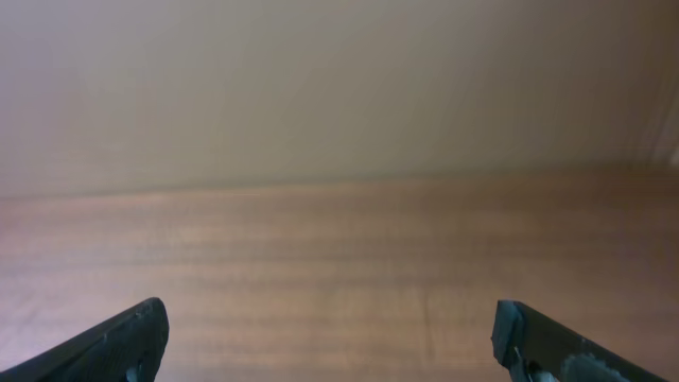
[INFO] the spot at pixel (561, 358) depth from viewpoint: 2.8 inches
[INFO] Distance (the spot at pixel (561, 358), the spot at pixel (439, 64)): 21.8 inches
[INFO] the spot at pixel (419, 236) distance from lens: 18.1 inches
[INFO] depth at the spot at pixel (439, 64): 21.8 inches
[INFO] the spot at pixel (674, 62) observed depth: 20.9 inches
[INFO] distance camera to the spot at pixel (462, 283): 14.7 inches
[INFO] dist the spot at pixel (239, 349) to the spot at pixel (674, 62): 29.1 inches
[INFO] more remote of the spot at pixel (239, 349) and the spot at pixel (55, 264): The spot at pixel (55, 264)
